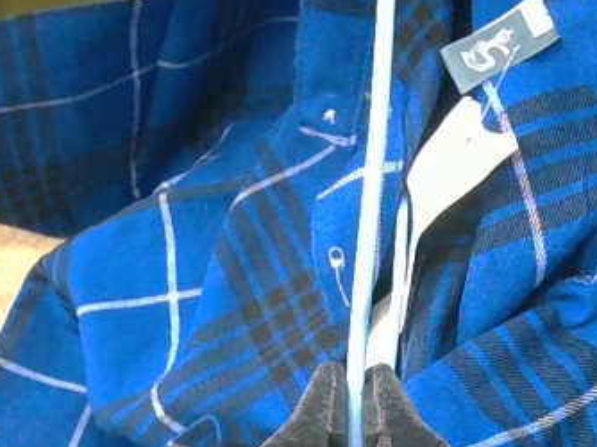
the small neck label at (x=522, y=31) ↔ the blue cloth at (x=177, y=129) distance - 23.2 cm
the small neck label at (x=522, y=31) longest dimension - 3.3 cm
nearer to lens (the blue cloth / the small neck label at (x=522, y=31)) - the small neck label
